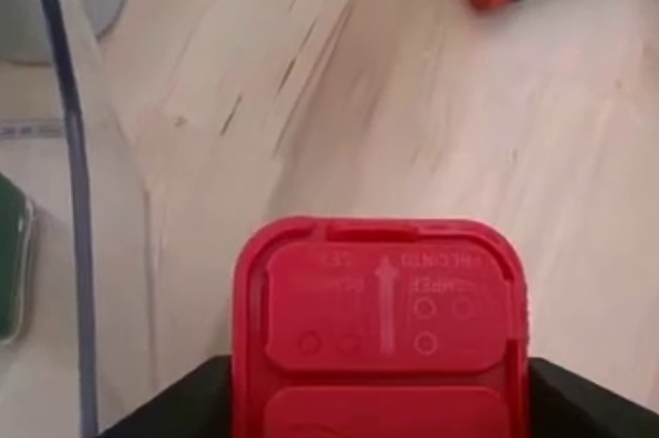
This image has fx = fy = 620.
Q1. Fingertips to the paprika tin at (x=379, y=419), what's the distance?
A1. Approx. 15 millimeters

